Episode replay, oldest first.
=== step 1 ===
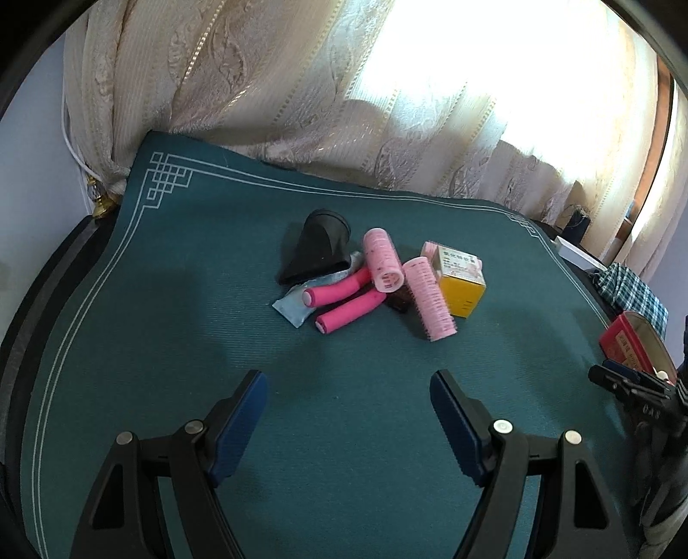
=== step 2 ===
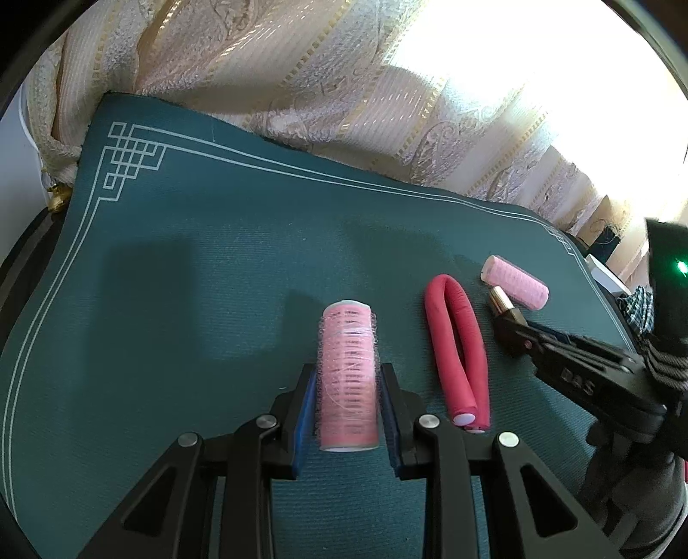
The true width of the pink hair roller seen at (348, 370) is 25 mm.
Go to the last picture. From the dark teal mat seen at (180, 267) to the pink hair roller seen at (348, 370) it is 142 mm.
